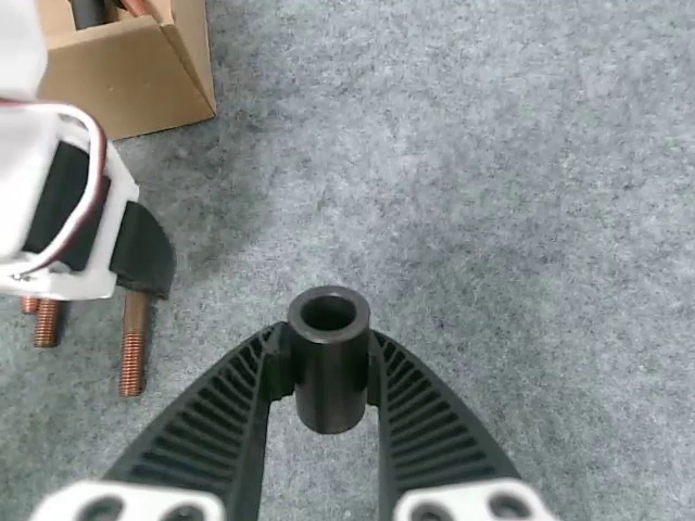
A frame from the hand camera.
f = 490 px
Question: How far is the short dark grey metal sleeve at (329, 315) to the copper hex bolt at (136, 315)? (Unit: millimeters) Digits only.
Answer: 138

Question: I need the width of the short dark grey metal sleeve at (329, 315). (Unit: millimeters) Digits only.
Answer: 18

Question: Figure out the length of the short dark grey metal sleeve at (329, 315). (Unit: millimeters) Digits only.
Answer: 39

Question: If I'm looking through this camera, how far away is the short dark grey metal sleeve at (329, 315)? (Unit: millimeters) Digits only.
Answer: 125

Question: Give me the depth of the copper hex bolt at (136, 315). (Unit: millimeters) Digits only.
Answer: 225

